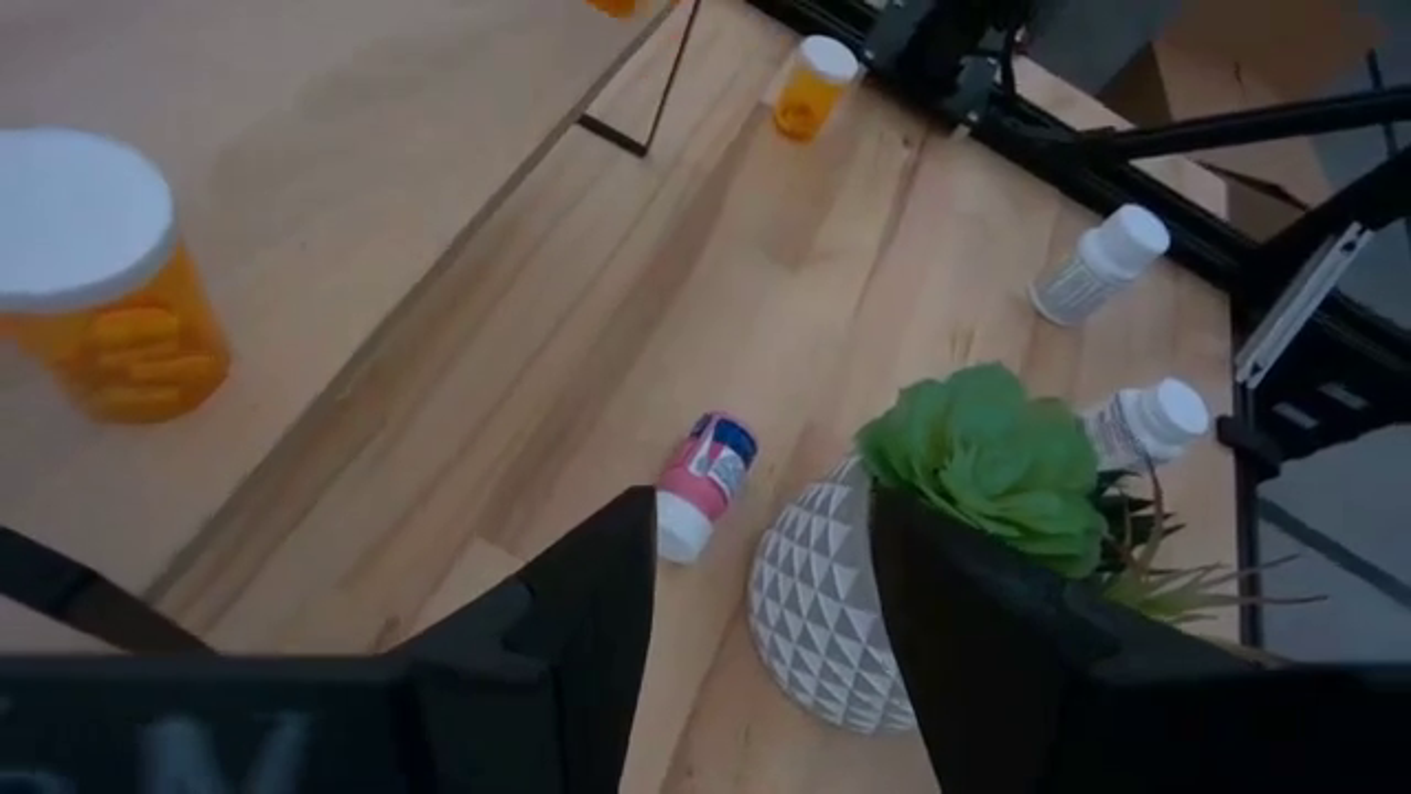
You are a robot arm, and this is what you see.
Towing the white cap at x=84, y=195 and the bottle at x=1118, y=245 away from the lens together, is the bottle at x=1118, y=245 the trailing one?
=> no
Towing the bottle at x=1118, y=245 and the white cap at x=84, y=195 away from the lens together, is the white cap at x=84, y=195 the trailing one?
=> yes
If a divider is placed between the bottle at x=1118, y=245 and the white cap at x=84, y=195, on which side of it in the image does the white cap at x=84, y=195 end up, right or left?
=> left
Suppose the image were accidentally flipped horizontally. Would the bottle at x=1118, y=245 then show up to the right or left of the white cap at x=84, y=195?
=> left
